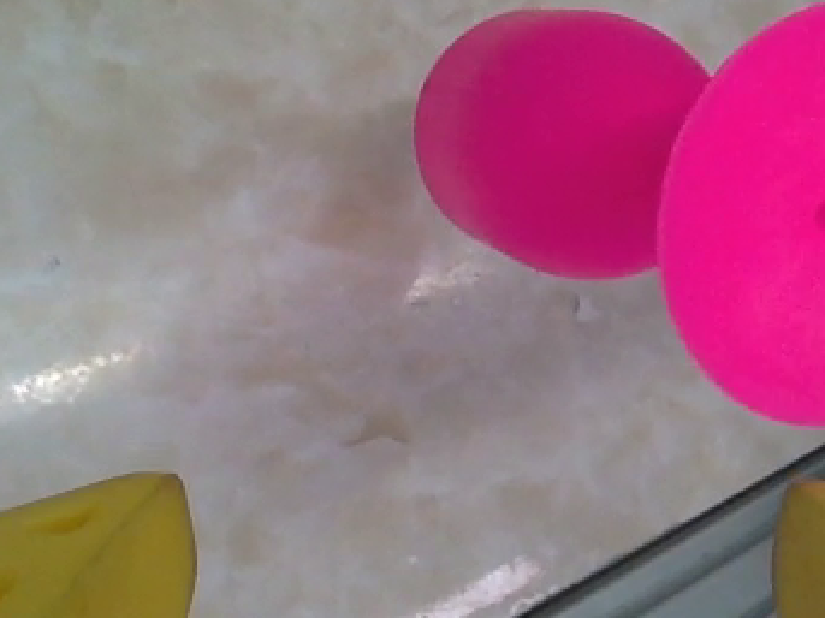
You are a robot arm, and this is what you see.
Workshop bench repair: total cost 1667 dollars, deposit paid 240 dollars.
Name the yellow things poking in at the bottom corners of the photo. gripper fingers
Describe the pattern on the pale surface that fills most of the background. mottled, marble-like pattern
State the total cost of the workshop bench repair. The total cost of the repair is 1667 dollars.
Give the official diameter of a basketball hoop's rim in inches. A standard basketball rim is 18 inches in diameter.
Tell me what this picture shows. Two bright pink rounded objects sit on a shiny, marble-like pale surface, with yellow gripper fingers at the bottom corners and a grey ridged strip at the lower right.
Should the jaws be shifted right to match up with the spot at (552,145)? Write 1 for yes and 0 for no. 1
